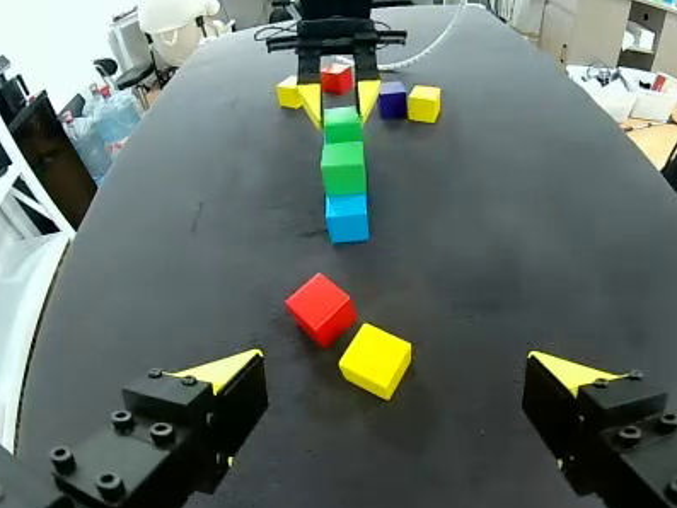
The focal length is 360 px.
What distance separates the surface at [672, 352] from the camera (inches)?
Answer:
Maybe 6.8 inches.
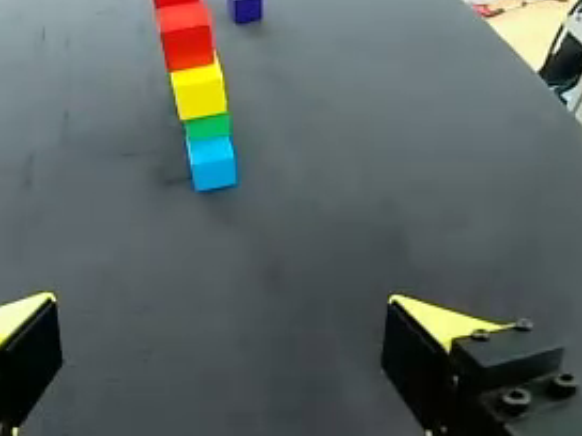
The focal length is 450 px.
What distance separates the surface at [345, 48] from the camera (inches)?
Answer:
Maybe 16.5 inches.
